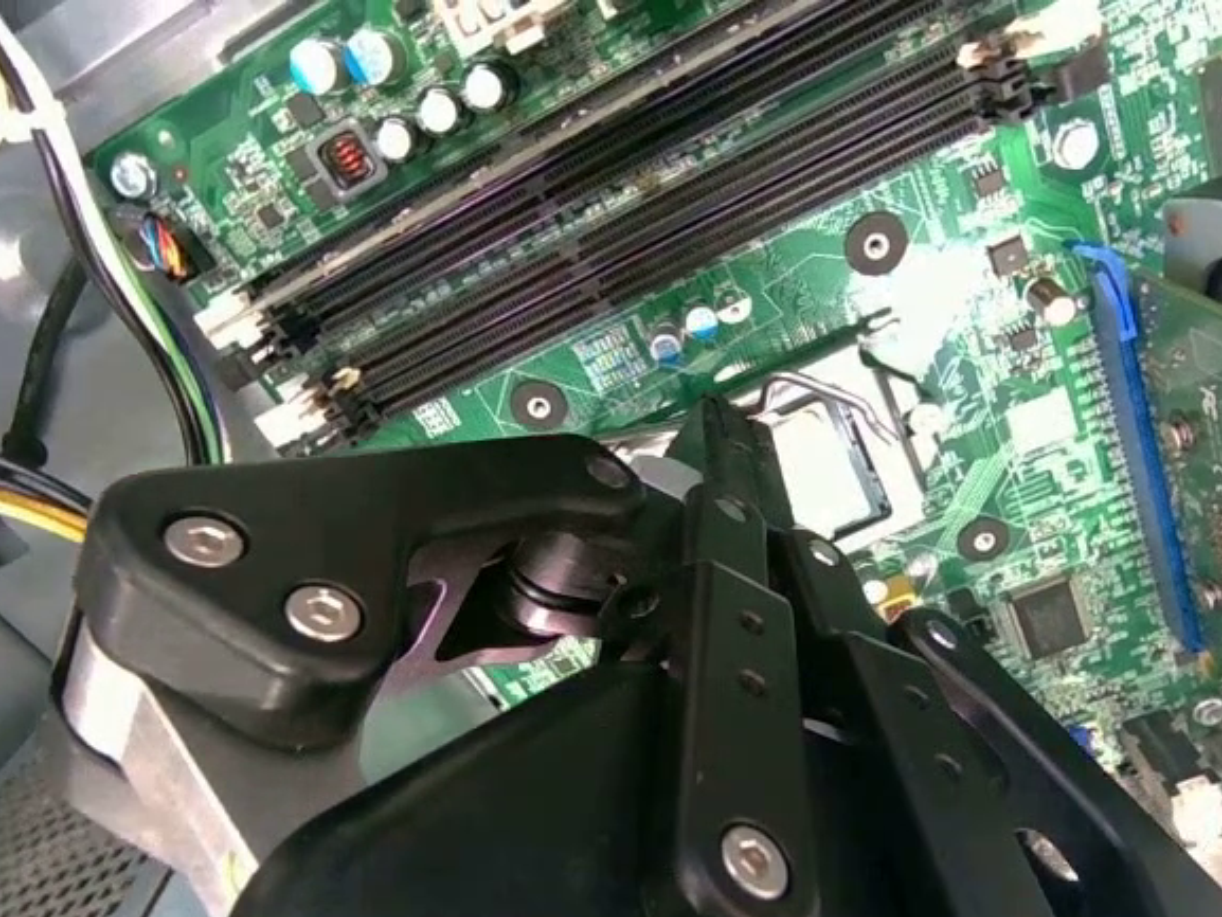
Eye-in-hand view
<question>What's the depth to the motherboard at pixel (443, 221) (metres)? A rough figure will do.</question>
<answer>0.15</answer>
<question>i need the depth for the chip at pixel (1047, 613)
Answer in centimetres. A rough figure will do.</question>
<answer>20</answer>
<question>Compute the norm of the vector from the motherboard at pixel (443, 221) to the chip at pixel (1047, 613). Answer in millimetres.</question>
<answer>162</answer>
